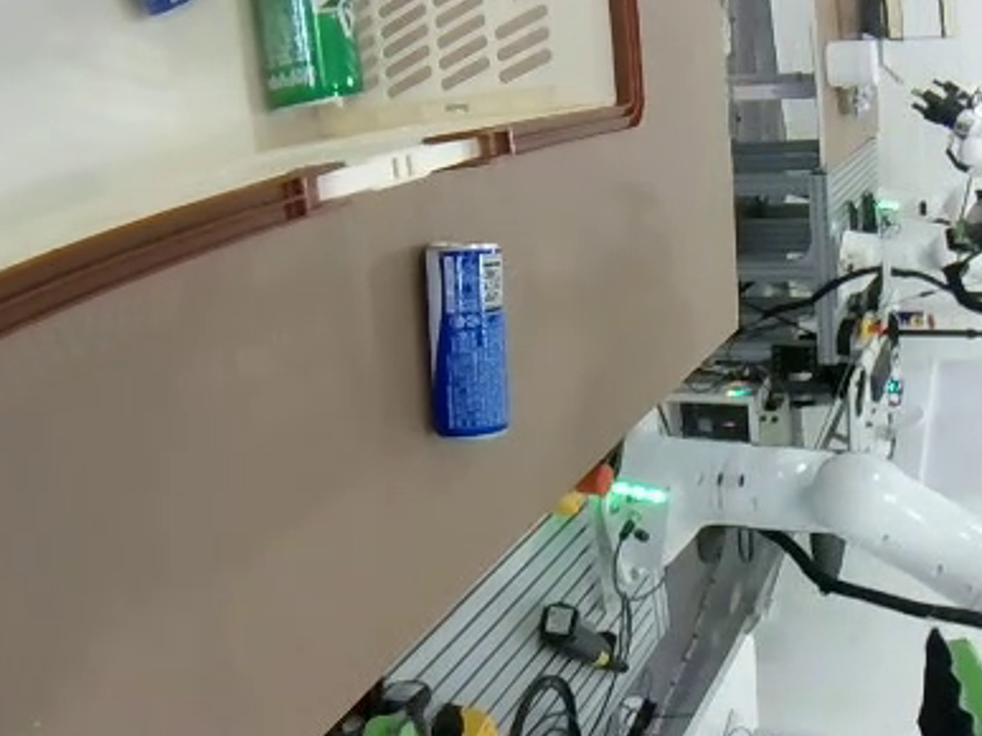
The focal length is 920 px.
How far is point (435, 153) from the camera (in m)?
0.29
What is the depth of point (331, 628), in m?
0.56
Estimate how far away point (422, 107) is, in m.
0.47
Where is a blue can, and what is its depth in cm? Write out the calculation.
Pixel: (463, 272)
Edges: (463, 243), (472, 438)
Size in pixels = √((472 - 463)² + (438 - 243)²) = 195 px
Actual size ≈ 13.4 cm
Distance from the camera = focal length · actual size / size in pixels = 920 · 13.4 / 195 = 63.2 cm
